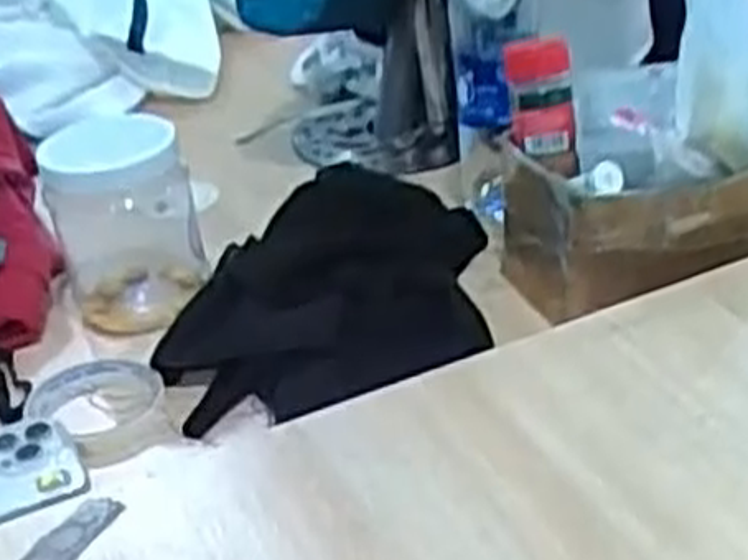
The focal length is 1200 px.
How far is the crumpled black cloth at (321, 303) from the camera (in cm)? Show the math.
Endpoints: (149, 362), (487, 241)
Physical span ≈ 23.0 cm
Span in the image = √((487 - 149)² + (362 - 241)²) = 359 px
Depth = focal length × physical span / span in the image = 1200 × 23.0 / 359 = 76.9 cm
